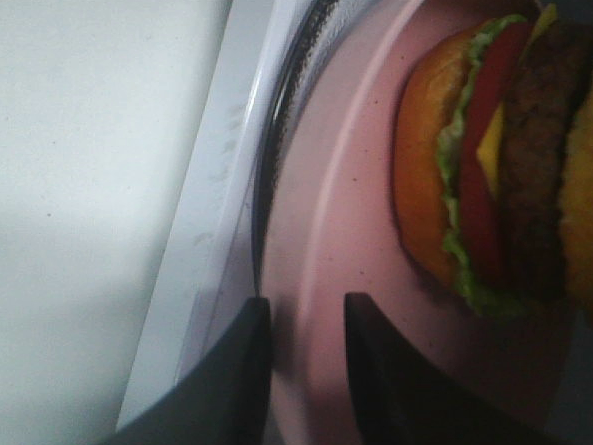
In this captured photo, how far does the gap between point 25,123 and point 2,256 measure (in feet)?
0.14

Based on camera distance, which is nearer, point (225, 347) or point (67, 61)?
point (225, 347)

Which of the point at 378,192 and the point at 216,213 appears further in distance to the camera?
the point at 378,192

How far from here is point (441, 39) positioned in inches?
7.13

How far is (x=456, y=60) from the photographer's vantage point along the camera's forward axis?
0.17 metres

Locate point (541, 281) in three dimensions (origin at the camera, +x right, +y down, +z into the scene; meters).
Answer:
(0.074, 0.018, 0.153)

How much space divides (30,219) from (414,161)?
12.8 cm

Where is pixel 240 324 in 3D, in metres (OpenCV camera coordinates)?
(-0.011, 0.020, 0.100)

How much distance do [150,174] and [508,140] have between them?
12.2 centimetres

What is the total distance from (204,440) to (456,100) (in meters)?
0.14

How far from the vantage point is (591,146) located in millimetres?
135

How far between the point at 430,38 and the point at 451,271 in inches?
3.34

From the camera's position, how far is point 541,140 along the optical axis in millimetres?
143

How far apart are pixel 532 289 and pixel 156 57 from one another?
0.482 feet

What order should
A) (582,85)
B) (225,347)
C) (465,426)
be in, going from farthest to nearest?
(582,85), (225,347), (465,426)

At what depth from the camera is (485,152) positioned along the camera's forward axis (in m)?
0.15

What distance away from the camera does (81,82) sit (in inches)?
6.36

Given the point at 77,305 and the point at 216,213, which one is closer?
the point at 216,213

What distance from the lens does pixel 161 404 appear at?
73 mm

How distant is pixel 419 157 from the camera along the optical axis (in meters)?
0.17

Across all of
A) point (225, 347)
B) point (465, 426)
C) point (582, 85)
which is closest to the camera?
point (465, 426)

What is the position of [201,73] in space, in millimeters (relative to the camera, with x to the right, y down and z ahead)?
(-36, -56, 186)

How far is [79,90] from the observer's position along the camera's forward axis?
0.530ft
